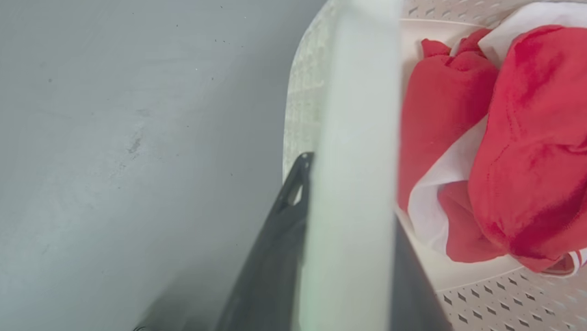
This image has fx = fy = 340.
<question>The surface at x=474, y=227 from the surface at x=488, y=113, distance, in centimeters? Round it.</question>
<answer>9 centimeters</answer>
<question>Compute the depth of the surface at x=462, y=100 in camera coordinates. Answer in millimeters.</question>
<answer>190 millimeters</answer>
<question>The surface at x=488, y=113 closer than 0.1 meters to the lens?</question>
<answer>no</answer>
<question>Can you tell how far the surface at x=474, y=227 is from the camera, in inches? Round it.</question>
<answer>9 inches</answer>
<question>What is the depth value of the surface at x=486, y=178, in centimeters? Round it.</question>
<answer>18 centimeters</answer>
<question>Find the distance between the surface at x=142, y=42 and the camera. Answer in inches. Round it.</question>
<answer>10 inches</answer>
